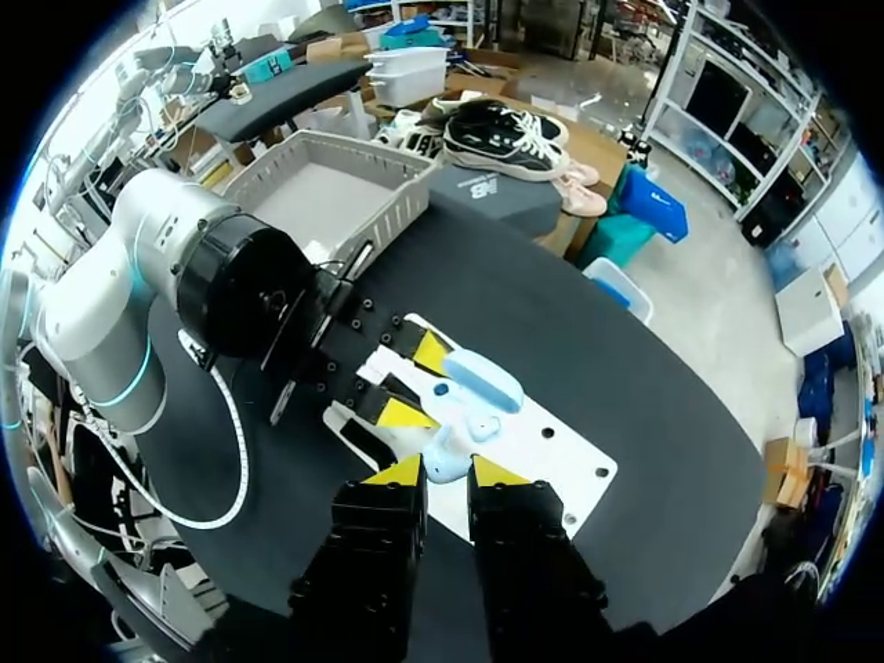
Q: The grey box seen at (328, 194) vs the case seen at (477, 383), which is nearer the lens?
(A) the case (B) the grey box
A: A
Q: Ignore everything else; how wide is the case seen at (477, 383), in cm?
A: 1.9 cm
